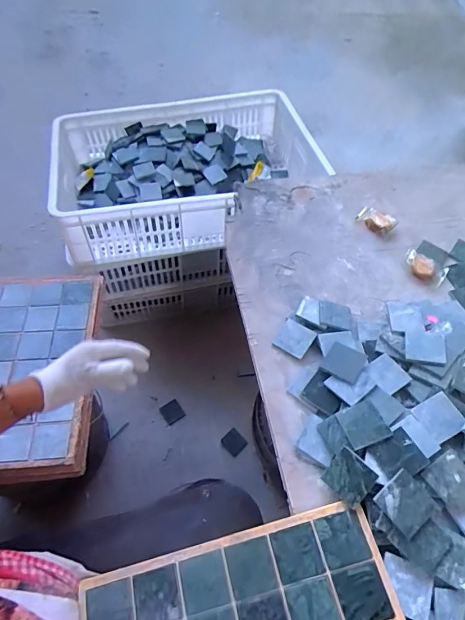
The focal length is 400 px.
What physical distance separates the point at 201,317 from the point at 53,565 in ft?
2.690

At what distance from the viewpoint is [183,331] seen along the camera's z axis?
1.199 metres

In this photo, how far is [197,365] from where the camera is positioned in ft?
3.753

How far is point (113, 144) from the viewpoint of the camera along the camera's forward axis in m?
0.998

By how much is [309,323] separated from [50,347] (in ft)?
1.377

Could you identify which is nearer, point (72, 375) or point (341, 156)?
point (72, 375)

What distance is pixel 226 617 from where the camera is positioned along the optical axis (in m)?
0.411

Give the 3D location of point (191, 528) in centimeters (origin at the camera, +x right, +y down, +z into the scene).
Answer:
(-5.0, 26.4, 47.8)

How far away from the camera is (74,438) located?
57.2cm

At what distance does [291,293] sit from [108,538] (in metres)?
0.430

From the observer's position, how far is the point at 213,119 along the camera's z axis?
103.9cm

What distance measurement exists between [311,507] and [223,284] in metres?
0.715

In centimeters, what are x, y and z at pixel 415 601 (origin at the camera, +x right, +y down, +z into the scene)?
(18.9, 30.1, 40.9)

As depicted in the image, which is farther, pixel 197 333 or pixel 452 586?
pixel 197 333

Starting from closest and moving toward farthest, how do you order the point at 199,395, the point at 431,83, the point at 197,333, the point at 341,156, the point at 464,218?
the point at 464,218 → the point at 199,395 → the point at 197,333 → the point at 341,156 → the point at 431,83

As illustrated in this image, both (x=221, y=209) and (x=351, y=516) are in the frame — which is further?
(x=221, y=209)

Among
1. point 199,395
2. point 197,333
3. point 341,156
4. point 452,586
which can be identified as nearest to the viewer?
point 452,586

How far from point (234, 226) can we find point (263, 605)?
55.7 centimetres

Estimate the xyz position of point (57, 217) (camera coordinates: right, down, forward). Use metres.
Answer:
(-0.334, -0.177, 0.753)

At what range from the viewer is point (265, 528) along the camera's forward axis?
457mm

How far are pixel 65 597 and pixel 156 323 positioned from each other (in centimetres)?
81.5

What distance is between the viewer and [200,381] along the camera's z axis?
43.81 inches

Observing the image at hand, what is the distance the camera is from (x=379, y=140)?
1.676 metres
